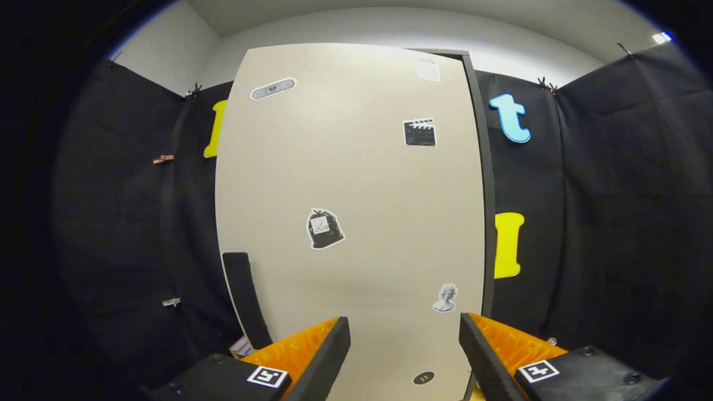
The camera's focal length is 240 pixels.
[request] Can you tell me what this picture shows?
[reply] A gripper with black and orange fingers faces a large pale panel dotted with stickers, with dark curtains and a few colourful letters around it.
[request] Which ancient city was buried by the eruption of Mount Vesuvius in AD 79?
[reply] Pompeii
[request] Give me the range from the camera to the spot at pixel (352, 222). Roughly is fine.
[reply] 0.28 m
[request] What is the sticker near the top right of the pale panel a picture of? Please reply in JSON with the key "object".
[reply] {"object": "film clapperboard"}
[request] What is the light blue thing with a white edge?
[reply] It is a letter shaped like a lowercase t.
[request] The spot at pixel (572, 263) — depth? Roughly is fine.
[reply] 0.76 m
